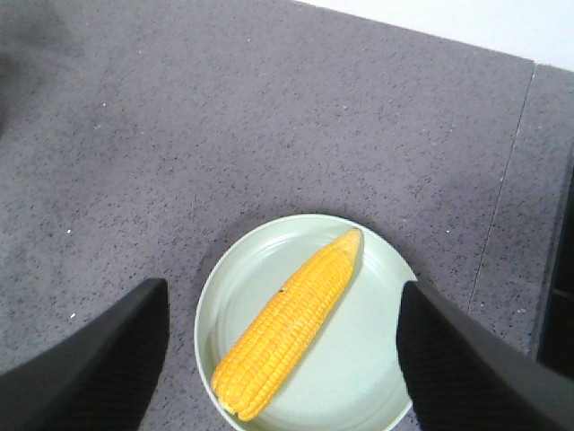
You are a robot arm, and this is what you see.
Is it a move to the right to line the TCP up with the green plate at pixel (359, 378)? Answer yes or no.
Yes
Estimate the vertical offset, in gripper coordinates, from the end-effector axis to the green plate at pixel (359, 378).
0.188m down
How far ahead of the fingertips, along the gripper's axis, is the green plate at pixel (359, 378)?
About 0.178m
